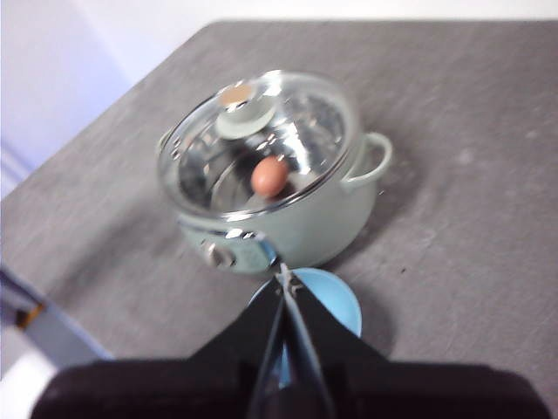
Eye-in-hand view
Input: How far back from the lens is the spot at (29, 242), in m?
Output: ~0.668 m
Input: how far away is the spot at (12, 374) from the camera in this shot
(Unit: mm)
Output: ~509 mm
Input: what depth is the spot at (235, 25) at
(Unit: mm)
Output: ~1007 mm
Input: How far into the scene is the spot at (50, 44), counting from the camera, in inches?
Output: ~49.9 in
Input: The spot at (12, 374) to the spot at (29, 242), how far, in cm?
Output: ~23.8 cm
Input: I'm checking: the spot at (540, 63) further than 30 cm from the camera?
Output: yes
